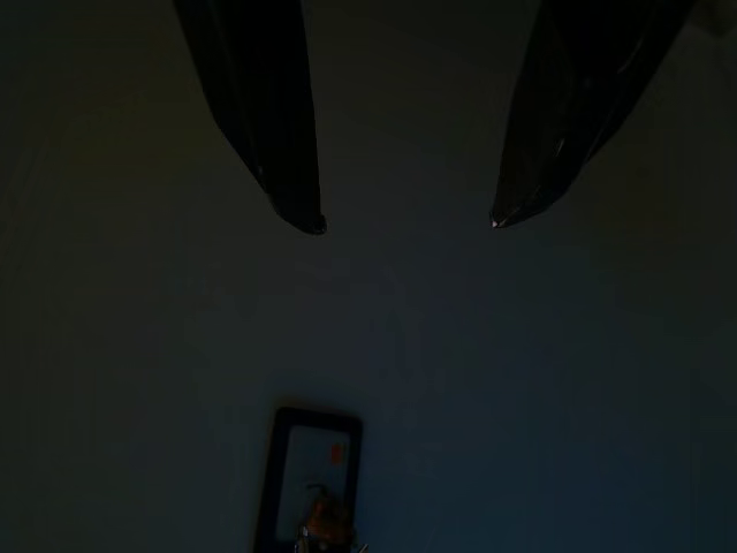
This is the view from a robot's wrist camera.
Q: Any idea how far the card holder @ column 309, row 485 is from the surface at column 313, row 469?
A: 1.5cm.
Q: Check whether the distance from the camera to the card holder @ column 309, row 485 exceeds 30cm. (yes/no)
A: Yes.
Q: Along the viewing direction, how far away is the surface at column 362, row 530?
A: 44.2cm.
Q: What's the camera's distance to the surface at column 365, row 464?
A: 45.4cm.
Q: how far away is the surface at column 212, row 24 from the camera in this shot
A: 6.3cm.
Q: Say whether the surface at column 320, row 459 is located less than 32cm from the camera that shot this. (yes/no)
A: No.
